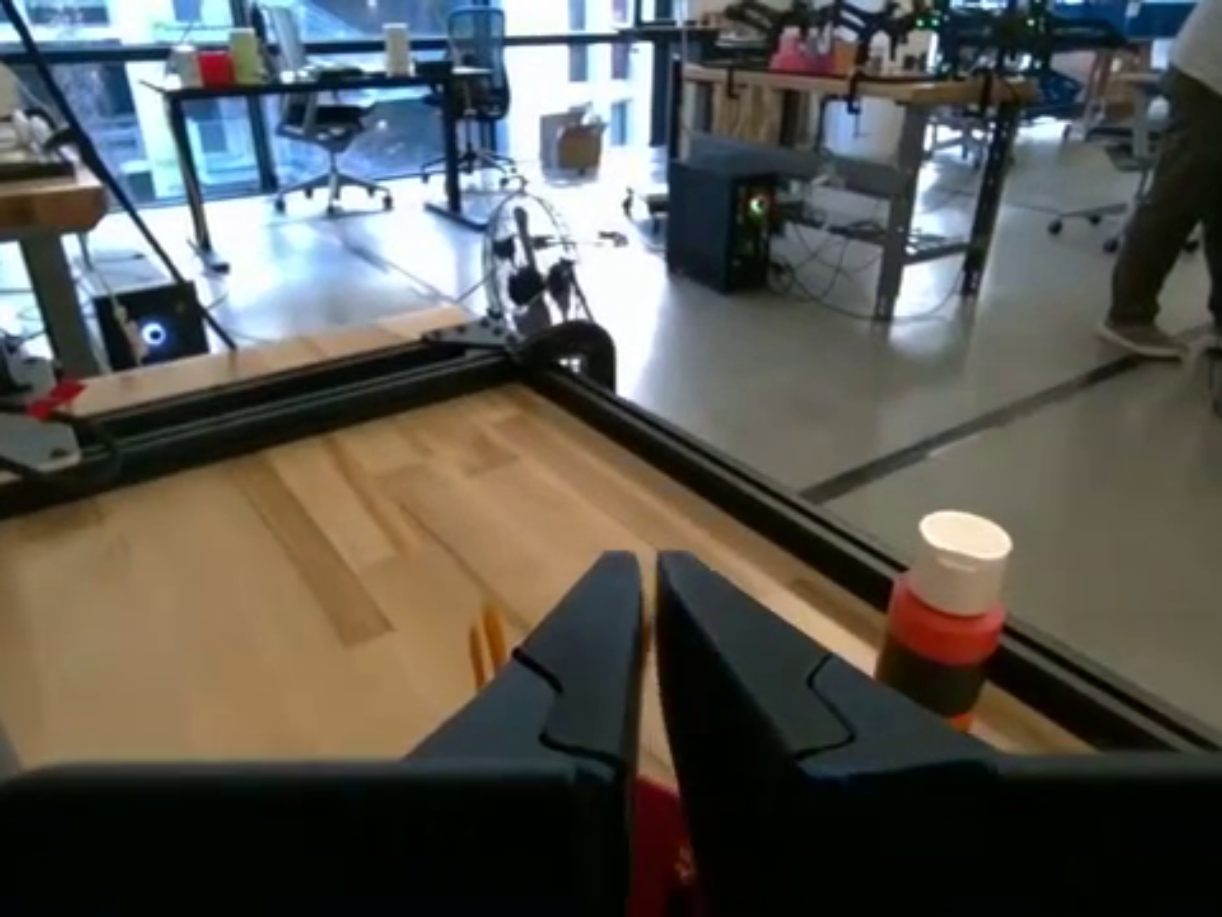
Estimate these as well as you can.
* **the white cap at pixel (x=963, y=548) width, estimated:** 2.5 cm
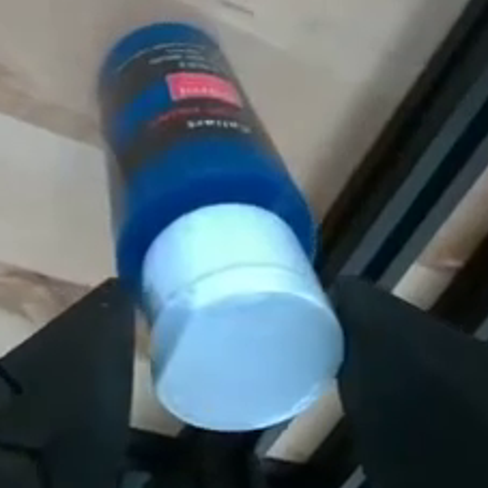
* **the blue bottle width, estimated:** 3.2 cm
